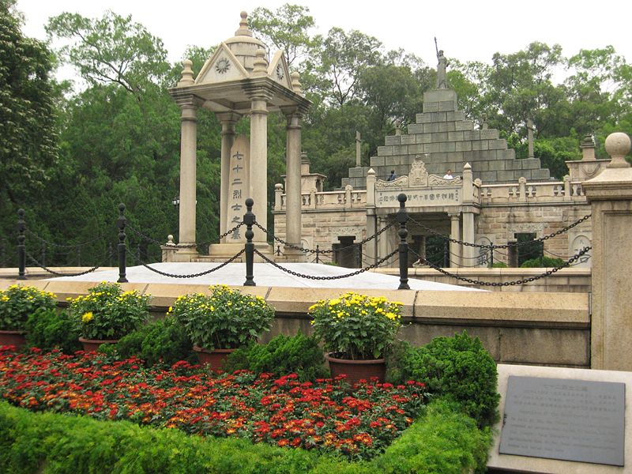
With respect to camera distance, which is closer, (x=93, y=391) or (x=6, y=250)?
(x=93, y=391)

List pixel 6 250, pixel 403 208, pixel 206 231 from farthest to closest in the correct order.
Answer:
pixel 206 231 → pixel 6 250 → pixel 403 208

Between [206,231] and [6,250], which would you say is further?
[206,231]

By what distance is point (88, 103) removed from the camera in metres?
33.9

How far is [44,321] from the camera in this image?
29.7ft

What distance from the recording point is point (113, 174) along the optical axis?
34.6 metres

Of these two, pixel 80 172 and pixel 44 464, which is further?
pixel 80 172

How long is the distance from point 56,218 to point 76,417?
985 inches

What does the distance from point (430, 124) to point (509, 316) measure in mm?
29003

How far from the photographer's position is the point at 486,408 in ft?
18.7

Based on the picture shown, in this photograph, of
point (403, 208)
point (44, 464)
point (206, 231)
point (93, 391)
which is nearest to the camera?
point (44, 464)

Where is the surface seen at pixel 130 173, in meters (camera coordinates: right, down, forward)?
(-9.29, -3.19, 33.25)

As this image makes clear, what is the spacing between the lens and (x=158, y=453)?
15.4 ft

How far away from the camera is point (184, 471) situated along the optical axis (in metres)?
4.57

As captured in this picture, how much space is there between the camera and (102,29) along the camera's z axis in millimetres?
35469

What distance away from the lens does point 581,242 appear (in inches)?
1029

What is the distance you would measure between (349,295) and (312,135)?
41627 millimetres

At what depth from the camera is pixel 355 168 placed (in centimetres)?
3553

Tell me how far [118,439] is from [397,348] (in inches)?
118

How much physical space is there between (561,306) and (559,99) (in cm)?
5126

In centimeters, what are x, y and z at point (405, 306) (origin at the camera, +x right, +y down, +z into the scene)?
(102, 80, 756)

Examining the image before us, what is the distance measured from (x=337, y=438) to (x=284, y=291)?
11.7 feet

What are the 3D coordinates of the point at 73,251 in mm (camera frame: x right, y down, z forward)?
(-9762, 587, 26656)
